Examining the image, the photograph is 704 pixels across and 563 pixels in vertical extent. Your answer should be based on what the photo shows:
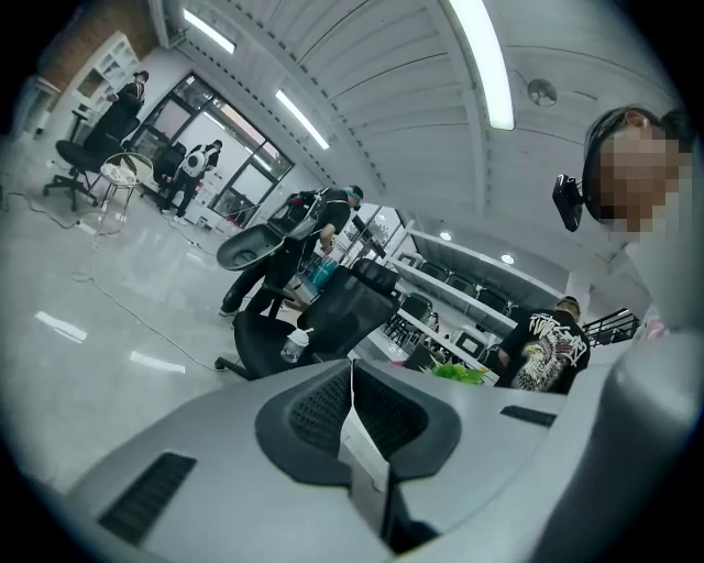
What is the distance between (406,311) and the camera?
176.3cm

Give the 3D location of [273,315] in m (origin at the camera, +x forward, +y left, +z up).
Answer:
(1.068, 0.523, -0.248)

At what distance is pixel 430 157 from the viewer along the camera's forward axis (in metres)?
1.91

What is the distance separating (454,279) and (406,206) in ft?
6.89

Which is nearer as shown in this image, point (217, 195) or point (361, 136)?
point (361, 136)

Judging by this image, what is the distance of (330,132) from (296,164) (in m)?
1.88

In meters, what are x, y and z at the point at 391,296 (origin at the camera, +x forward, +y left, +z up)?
(1.041, -0.262, -0.112)

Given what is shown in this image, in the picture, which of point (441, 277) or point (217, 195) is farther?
point (217, 195)

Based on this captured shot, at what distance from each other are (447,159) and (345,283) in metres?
2.18

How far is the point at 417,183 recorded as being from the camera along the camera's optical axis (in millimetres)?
2560

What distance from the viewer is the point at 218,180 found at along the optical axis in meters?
2.81

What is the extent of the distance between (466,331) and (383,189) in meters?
3.18

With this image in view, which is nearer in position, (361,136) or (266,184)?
(361,136)

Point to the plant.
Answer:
[462, 373]

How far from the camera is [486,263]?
1.39 metres

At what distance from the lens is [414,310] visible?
1719mm

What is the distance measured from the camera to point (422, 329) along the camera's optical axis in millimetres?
1461

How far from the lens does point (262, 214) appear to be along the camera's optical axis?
152.64 inches
